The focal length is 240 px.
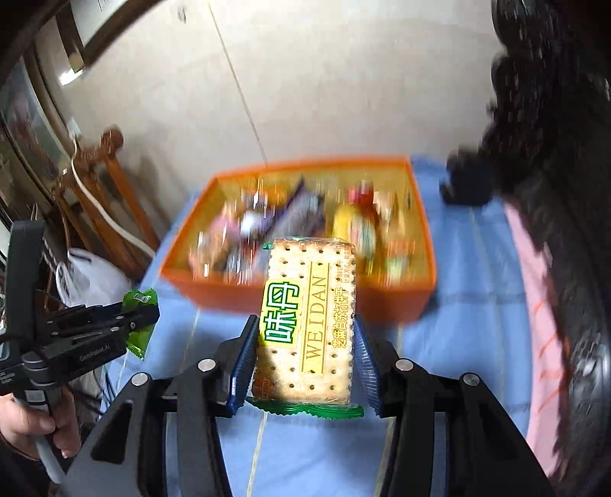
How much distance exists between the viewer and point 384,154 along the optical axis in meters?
0.437

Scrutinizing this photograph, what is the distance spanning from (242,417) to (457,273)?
0.389m

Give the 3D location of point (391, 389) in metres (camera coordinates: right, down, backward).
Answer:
(0.030, 0.045, -0.069)

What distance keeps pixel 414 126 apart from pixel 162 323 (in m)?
0.618

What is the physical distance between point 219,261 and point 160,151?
45.5 cm

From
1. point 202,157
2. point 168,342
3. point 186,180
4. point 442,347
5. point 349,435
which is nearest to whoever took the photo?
point 349,435

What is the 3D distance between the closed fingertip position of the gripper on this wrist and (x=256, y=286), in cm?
14.0

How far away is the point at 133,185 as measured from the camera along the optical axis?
626 millimetres

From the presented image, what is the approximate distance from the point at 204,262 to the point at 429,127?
1.533ft

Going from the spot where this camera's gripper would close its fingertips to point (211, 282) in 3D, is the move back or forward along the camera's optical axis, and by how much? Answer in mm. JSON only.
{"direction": "forward", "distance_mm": 145}

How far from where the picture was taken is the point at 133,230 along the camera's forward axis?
2.019 ft

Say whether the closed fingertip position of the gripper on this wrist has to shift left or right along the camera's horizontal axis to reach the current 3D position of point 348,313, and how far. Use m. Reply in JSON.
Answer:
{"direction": "right", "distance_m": 0.020}

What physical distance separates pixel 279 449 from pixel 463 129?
24.40 inches

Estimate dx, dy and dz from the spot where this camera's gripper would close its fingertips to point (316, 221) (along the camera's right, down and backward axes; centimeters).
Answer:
(1.2, -8.7, -17.4)

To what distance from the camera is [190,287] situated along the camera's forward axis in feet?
0.990

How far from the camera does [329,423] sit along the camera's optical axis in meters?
0.243

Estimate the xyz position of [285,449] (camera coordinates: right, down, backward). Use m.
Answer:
(-0.027, 0.243, -0.229)

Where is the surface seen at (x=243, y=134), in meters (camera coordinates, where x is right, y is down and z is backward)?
(-0.138, -0.277, -0.452)

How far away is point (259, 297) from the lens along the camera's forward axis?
0.936ft

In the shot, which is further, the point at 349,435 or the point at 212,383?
the point at 349,435

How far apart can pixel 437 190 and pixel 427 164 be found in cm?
6.0

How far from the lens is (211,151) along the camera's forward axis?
0.497 metres

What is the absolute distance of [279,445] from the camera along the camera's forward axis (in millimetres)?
235

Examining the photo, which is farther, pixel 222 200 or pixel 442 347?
pixel 222 200

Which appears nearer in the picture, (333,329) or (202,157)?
(333,329)

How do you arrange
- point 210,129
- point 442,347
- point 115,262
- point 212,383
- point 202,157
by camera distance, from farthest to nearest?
point 115,262 > point 202,157 > point 210,129 > point 442,347 > point 212,383

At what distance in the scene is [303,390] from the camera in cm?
9.6
